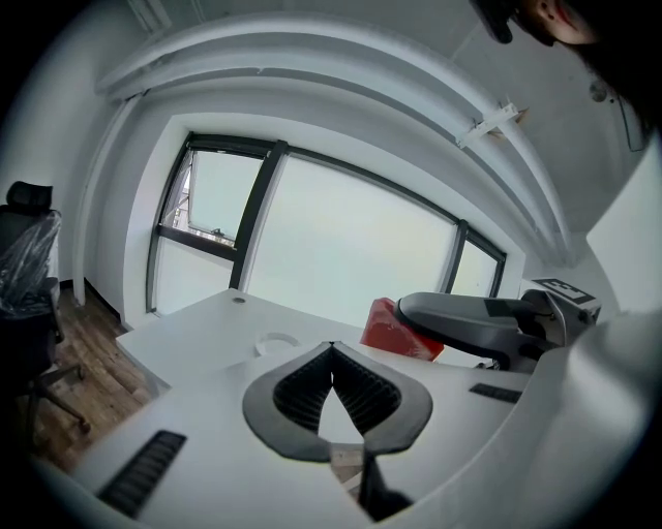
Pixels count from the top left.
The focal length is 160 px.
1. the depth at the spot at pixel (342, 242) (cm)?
111.4
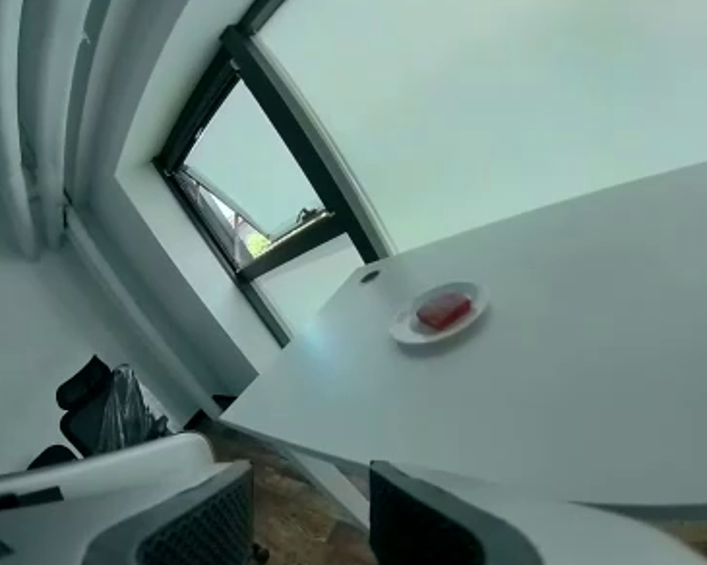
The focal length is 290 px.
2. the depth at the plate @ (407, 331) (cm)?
43.4
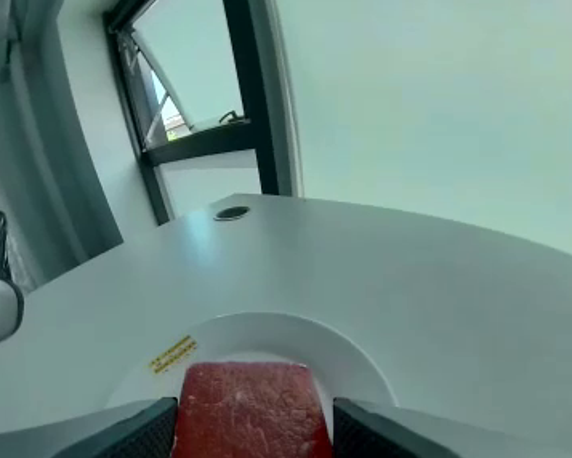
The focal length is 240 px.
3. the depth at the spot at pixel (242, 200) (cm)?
48.3
